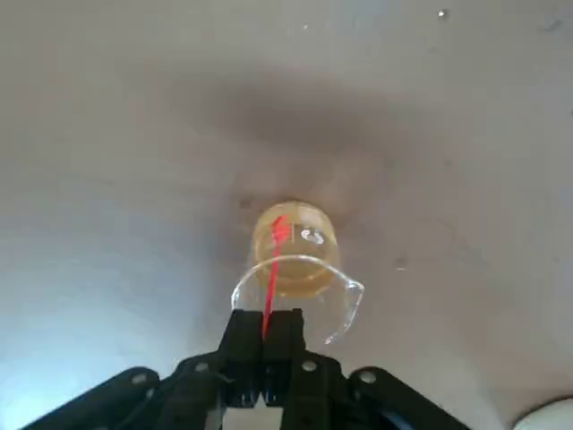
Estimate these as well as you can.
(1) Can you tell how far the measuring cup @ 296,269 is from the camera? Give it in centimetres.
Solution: 26.7cm
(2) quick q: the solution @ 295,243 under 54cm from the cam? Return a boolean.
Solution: true
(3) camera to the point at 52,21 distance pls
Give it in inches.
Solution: 9.2in
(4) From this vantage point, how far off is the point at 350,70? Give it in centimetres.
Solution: 24.1cm
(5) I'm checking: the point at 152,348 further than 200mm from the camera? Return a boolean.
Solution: true
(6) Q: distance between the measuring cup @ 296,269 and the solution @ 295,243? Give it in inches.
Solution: 1.6in
